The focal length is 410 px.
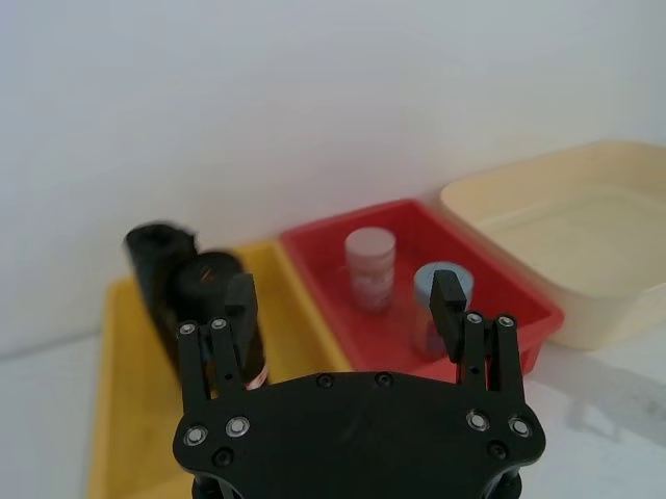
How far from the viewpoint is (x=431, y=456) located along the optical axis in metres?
0.102

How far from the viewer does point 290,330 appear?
0.424 metres

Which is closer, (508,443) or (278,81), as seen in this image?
(508,443)

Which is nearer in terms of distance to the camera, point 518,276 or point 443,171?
point 518,276

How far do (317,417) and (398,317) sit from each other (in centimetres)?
34.8

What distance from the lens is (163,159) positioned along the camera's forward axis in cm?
38.0

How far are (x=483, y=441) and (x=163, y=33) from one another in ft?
1.223

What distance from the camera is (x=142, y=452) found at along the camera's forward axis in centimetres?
32.8

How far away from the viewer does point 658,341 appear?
41.9cm

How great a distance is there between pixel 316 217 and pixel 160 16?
0.811 ft

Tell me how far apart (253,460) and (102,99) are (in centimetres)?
34.1

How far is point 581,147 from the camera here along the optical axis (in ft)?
1.977

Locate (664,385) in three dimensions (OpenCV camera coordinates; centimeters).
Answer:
(30.9, 12.5, 37.7)

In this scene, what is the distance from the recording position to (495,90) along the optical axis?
0.503 m

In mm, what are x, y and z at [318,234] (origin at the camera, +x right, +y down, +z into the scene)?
(-15, -20, 483)

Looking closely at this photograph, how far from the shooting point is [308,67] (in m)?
0.402

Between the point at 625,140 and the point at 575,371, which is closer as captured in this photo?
the point at 575,371
